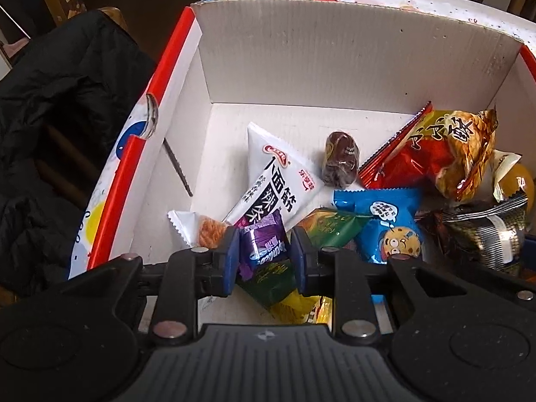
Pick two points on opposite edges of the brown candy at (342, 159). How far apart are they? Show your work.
True size: about 2.6 cm
Edge pixels: (324, 157), (359, 162)
Size in pixels = sqrt((359 - 324)^2 + (162 - 157)^2) = 35 px
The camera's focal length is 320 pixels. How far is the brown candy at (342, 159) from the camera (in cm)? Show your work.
Distance from the camera = focal length * true size / size in pixels = 320 * 2.6 / 35 = 23.8 cm
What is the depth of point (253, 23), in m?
0.225
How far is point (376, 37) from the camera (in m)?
0.223
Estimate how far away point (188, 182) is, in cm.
23.4
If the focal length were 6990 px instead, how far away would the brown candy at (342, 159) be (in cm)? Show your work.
Distance from the camera = focal length * true size / size in pixels = 6990 * 2.6 / 35 = 519.3 cm
